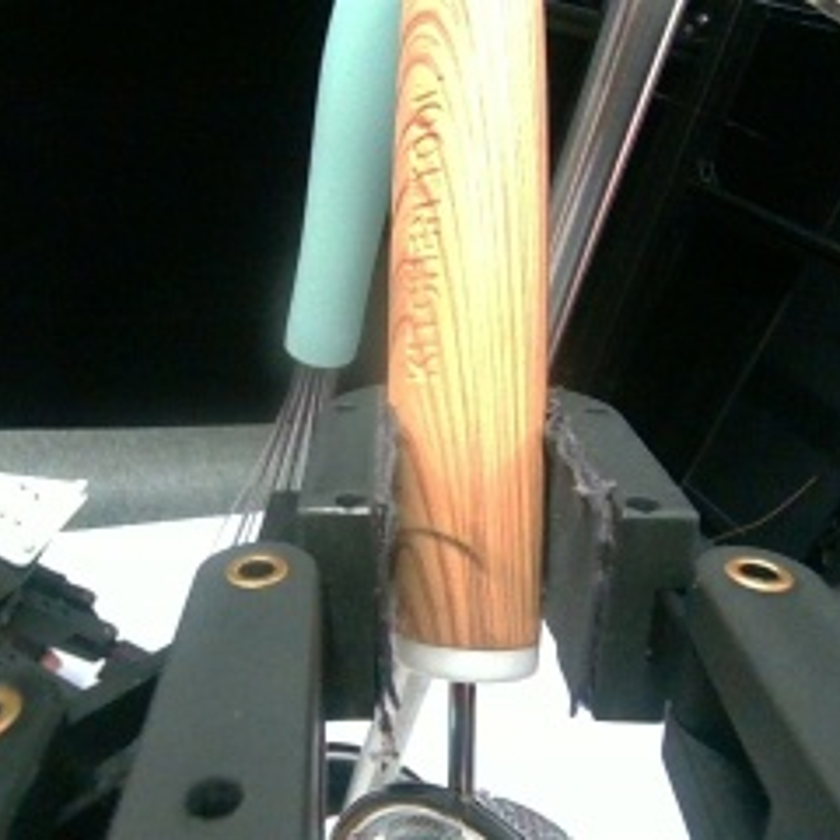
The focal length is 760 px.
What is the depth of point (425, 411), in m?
0.097
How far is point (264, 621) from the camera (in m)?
0.065
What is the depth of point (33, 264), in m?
1.212
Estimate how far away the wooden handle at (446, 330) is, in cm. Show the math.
Physical span ≈ 2.0 cm
Edges: (390, 330), (544, 330)
Span in the image = 544 − 390 = 154 px
Distance = focal length × physical span ÷ span in the image = 760 × 2.0 ÷ 154 = 9.9 cm
